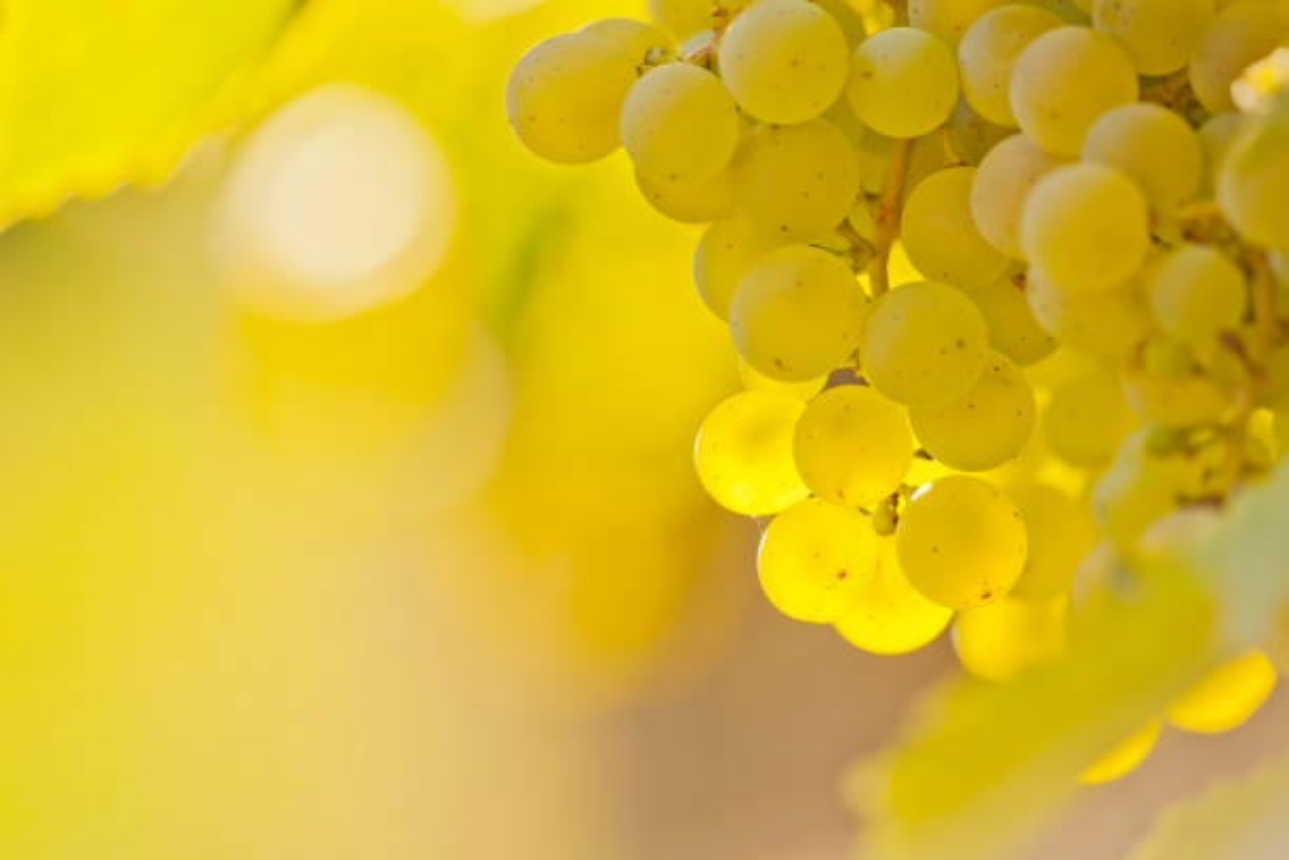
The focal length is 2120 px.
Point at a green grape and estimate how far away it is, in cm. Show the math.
Position in the image: (961, 542)
Edges: (927, 485), (997, 597)
Size in the image = √((997 - 927)² + (597 - 485)²) = 132 px
True size ≈ 1.4 cm
Depth = focal length · true size / size in the image = 2120 · 1.4 / 132 = 22.5 cm
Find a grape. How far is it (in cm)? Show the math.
Position in the image: (797, 313)
Edges: (744, 357), (849, 270)
Size in the image = √((849 - 744)² + (357 - 270)²) = 136 px
True size ≈ 1.4 cm
Depth = focal length · true size / size in the image = 2120 · 1.4 / 136 = 21.8 cm
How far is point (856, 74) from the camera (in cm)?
22.5
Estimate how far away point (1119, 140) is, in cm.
19.6
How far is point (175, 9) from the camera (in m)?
0.284
